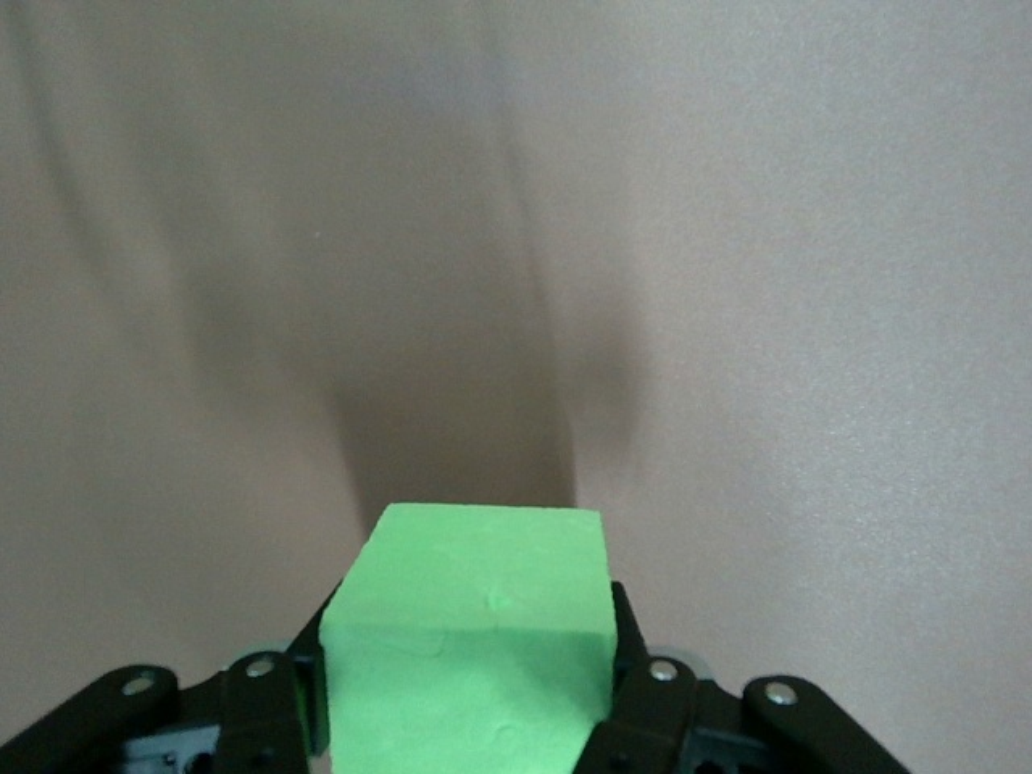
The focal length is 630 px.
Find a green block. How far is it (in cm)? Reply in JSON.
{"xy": [468, 636], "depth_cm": 11.7}
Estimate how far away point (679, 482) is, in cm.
19.4
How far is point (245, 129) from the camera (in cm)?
19.6
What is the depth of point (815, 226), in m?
0.170
